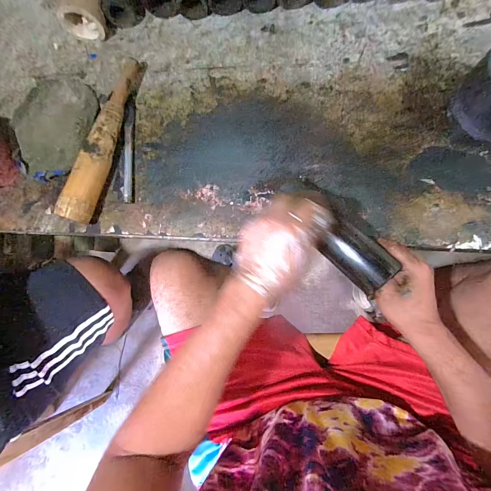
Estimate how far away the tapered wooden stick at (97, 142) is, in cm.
46.0
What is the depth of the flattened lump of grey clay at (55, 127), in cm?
49.1
